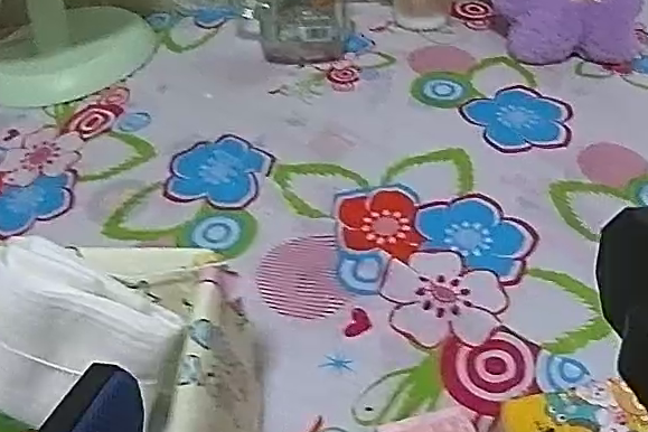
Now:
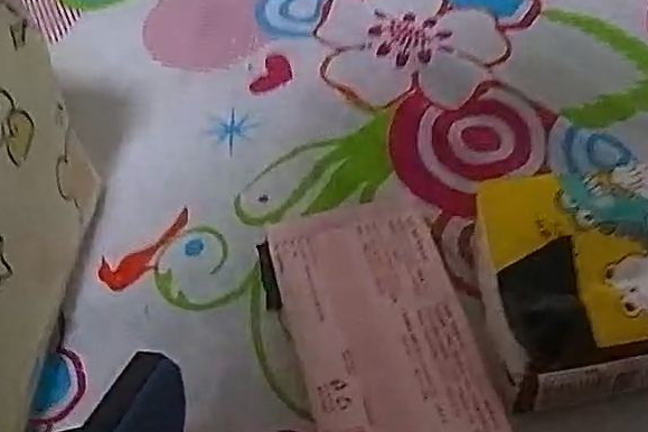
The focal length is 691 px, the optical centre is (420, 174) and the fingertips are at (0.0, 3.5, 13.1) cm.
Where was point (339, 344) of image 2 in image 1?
out of view
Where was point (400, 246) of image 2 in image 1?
out of view
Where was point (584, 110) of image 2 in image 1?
[557, 342]
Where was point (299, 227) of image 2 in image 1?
[397, 428]
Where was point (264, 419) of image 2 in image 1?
out of view
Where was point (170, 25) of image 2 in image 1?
[276, 281]
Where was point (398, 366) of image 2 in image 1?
out of view
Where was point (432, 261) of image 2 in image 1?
out of view
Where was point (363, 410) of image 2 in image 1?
out of view
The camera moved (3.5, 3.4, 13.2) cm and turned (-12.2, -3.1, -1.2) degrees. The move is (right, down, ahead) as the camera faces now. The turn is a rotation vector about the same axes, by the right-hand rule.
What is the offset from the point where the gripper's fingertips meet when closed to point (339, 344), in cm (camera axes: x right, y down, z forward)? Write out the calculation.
Same point in image 1: out of view, so can't triangulate
Estimated depth: about 14.8 cm
Right of the camera = (x - centre x) * depth / focal length = (339 - 420) * 14.8 / 691 = -1.7 cm
Down from the camera = (y - centre y) * depth / focal length = (344 - 174) * 14.8 / 691 = 3.6 cm
From the fingertips = (right, down, depth) - fingertips = (-1.7, 3.6, 14.8) - (0.0, 3.5, 13.1) = (-1.7, 0.1, 1.7) cm
Would closing now pinch that exact spot? no
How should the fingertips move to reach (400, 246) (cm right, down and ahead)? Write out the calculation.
Same point in image 1: out of view, so can't triangulate
Estimated depth: about 16.7 cm
Right of the camera = (x - centre x) * depth / focal length = (400 - 420) * 16.7 / 691 = -0.5 cm
Down from the camera = (y - centre y) * depth / focal length = (246 - 174) * 16.7 / 691 = 1.7 cm
From the fingertips = (right, down, depth) - fingertips = (-0.5, 1.7, 16.7) - (0.0, 3.5, 13.1) = (-0.5, -1.8, 3.6) cm
Would closing now pinch that exact spot? no
